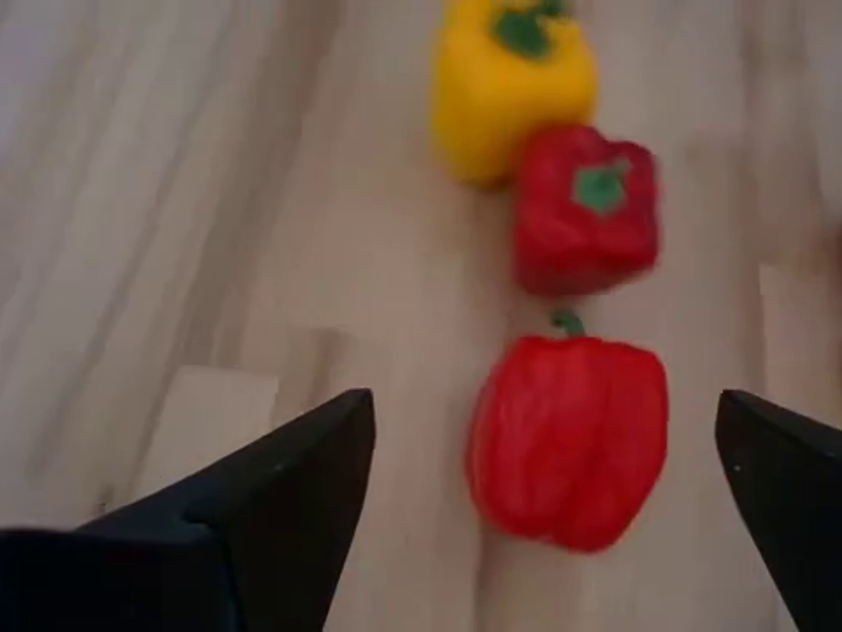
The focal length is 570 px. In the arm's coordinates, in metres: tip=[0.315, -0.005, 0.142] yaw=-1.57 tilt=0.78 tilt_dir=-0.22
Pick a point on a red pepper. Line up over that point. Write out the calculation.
Red pepper: pixel (565, 453)
Where the gripper would land: (475, 485)
Gap right in the picture ≈ 0.028 m
Gap up in the picture ≈ 0.009 m
Picture right, in the arm's axes = (cos(yaw), sin(yaw)) = (cos(-1.57), sin(-1.57)) = (0.001, -1.000)
Picture up, in the arm's axes = (-sin(yaw), cos(yaw)) = (1.000, 0.001)
Move = gap right × picture right + gap up × picture up = 0.028 × (0.001, -1.000) + 0.009 × (1.000, 0.001) = (0.009, -0.028) m
New position = tip + move = (0.315, -0.005) + (0.009, -0.028) = (0.324, -0.033) m
Length of the move = √(0.009² + (-0.028)²) = 0.029 m
Lined up before the move (within 0.02 m)? 0.029 ≥ 0.02, so no
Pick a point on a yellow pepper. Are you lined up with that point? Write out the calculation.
Yellow pepper: pixel (516, 64)
Where the gripper would land: (475, 485)
Gap right in the picture ≈ 0.008 m
Gap up in the picture ≈ 0.159 m
Picture right, in the arm's axes = (cos(yaw), sin(yaw)) = (cos(-1.57), sin(-1.57)) = (0.001, -1.000)
Picture up, in the arm's axes = (-sin(yaw), cos(yaw)) = (1.000, 0.001)
Move = gap right × picture right + gap up × picture up = 0.008 × (0.001, -1.000) + 0.159 × (1.000, 0.001) = (0.159, -0.008) m
New position = tip + move = (0.315, -0.005) + (0.159, -0.008) = (0.474, -0.013) m
Length of the move = √(0.159² + (-0.008)²) = 0.159 m
Lined up (within 0.02 m)? 0.159 ≥ 0.02, so no
